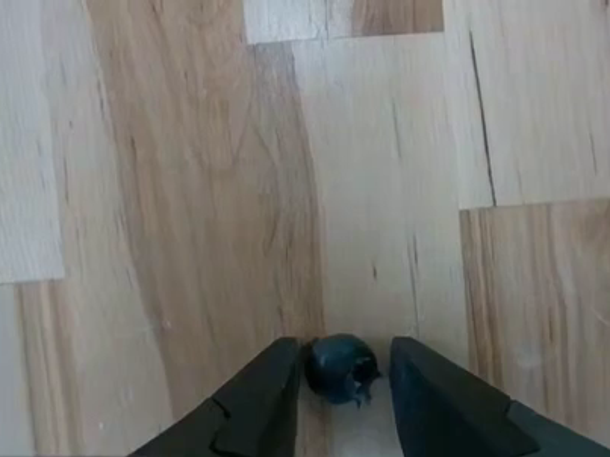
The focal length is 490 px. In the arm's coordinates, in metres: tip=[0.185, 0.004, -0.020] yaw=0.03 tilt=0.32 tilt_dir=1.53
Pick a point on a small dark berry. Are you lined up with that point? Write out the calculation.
Small dark berry: pixel (341, 371)
Where the gripper would land: (353, 362)
Gap right in the image ≈ -0.004 m
Gap up in the image ≈ 0.000 m
Image right, in the arm's axes = (cos(yaw), sin(yaw)) = (cos(0.03), sin(0.03)) = (1.000, 0.030)
Image up, in the arm's axes = (-sin(yaw), cos(yaw)) = (-0.030, 1.000)
Move = gap right × image right + gap up × image up = -0.004 × (1.000, 0.030) + 0.000 × (-0.030, 1.000) = (-0.004, 0.000) m
Target = tip + move = (0.185, 0.004) + (-0.004, 0.000) = (0.181, 0.004) m
Length of the move = √((-0.004)² + 0.000²) = 0.004 m
Lined up (within 0.02 m)? 0.004 < 0.02, so yes
